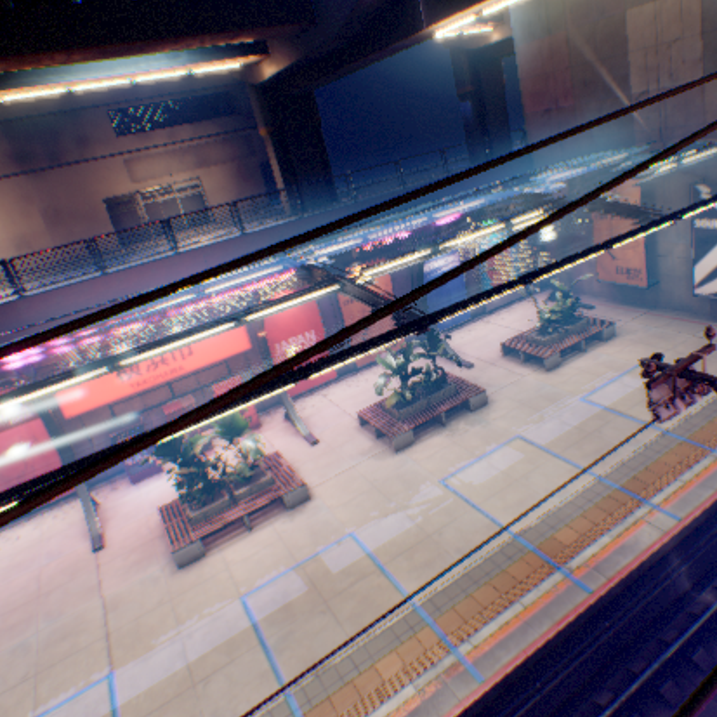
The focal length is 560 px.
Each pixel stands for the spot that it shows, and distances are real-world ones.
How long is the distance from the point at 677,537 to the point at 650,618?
1909 millimetres

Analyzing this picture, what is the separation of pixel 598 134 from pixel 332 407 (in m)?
16.3

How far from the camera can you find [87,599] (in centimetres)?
1583

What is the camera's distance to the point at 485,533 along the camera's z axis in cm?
1387

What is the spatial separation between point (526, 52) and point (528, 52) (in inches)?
4.3

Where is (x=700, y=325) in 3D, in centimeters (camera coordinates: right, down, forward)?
(1367, -135, 2080)

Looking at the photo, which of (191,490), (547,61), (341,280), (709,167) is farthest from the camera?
(547,61)

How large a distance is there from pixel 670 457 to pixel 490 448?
5081mm

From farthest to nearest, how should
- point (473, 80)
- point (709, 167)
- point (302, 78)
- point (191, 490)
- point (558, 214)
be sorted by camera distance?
point (473, 80) → point (302, 78) → point (709, 167) → point (191, 490) → point (558, 214)

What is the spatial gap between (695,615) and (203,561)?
12157 millimetres

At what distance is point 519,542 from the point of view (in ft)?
43.7

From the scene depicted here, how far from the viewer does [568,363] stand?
20.8 m

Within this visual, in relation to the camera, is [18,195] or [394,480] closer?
[394,480]

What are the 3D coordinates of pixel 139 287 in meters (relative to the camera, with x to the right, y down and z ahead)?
(-7.58, -2.60, 20.36)

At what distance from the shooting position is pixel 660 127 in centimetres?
2005

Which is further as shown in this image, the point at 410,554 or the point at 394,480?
the point at 394,480

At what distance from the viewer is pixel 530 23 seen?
2354cm

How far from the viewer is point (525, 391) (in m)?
19.7

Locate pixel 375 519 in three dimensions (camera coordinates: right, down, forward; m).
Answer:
(0.56, 4.36, 15.52)

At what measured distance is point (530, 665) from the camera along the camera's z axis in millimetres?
10847

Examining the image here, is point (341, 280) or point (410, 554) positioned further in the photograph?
point (410, 554)

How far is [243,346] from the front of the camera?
22211mm

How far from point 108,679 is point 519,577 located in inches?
365
